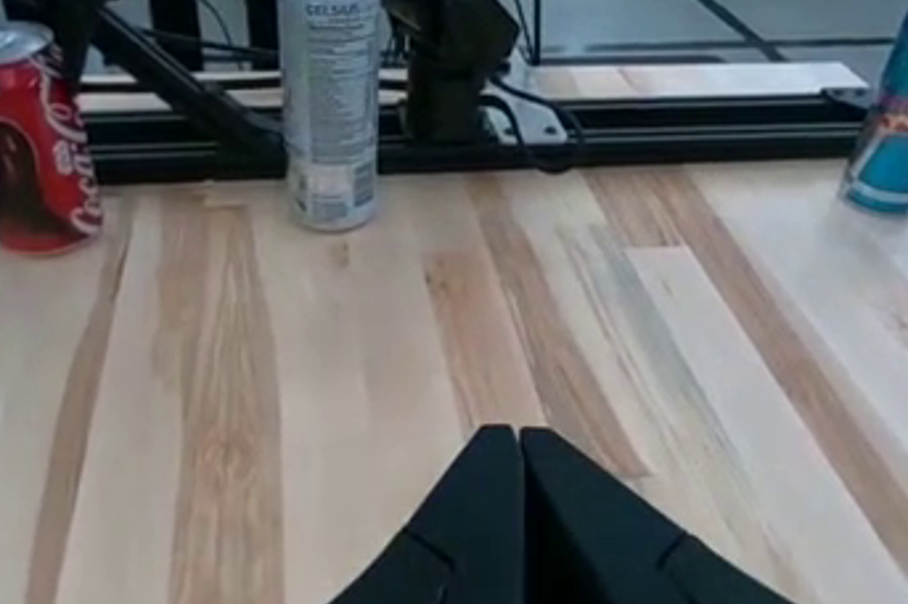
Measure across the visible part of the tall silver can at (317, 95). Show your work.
Physical span ~ 5.4 cm
Edge pixels: (283, 97), (376, 92)
Span in the image = sqrt((376 - 283)**2 + (97 - 92)**2) = 93 px
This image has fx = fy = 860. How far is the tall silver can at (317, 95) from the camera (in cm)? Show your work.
Distance = focal length * physical span / span in the image = 860 * 5.4 / 93 = 49.9 cm
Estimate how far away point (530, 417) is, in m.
0.431
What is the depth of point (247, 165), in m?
0.594
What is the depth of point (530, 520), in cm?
8.4
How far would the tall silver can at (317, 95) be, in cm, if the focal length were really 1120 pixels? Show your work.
Distance = focal length * physical span / span in the image = 1120 * 5.4 / 93 = 65.0 cm
